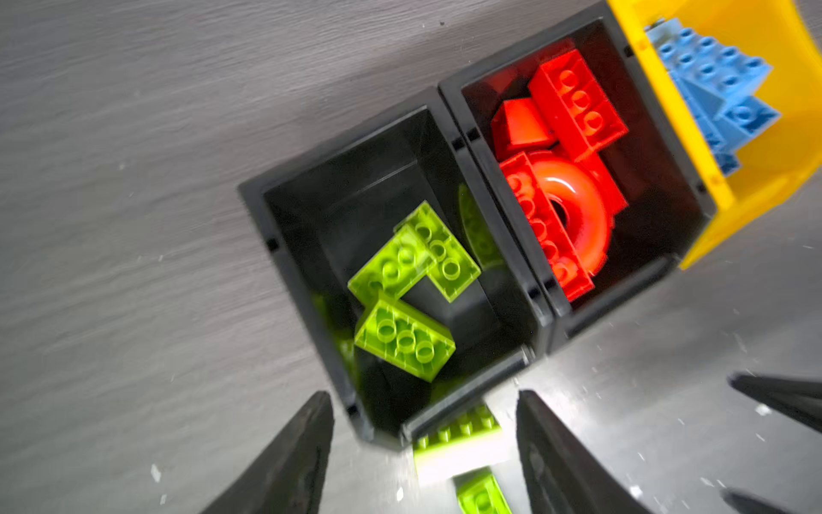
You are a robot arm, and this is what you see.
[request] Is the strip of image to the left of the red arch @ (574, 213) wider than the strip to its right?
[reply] yes
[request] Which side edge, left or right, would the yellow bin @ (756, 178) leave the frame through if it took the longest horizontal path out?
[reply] left
